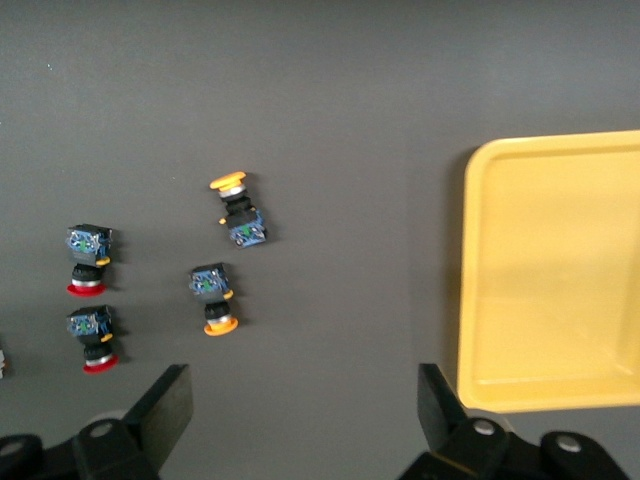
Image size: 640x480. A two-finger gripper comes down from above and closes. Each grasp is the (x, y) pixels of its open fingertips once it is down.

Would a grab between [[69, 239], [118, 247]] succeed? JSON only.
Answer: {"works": true}

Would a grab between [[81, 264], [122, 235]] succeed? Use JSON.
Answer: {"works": false, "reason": "blocked"}

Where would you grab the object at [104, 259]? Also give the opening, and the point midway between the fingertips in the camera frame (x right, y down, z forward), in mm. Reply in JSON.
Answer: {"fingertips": [[64, 236], [124, 244]], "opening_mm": 69, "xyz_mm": [-264, -2, 443]}

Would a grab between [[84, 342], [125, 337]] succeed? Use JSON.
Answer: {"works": true}

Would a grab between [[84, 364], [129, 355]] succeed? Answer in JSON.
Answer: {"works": true}

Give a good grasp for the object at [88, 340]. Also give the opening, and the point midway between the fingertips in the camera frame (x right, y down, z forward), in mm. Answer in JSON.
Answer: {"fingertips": [[72, 308], [120, 340]], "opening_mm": 69, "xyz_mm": [-279, 103, 474]}

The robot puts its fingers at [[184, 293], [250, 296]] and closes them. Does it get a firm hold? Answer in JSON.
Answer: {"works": true}

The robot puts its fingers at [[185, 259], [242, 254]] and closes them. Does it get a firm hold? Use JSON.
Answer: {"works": false, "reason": "slips"}

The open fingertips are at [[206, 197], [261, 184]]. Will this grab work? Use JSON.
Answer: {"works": true}

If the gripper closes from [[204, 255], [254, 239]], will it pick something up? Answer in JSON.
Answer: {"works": false, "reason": "finger_hits_object"}

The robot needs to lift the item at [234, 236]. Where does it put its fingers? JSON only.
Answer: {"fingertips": [[214, 218], [266, 200]]}

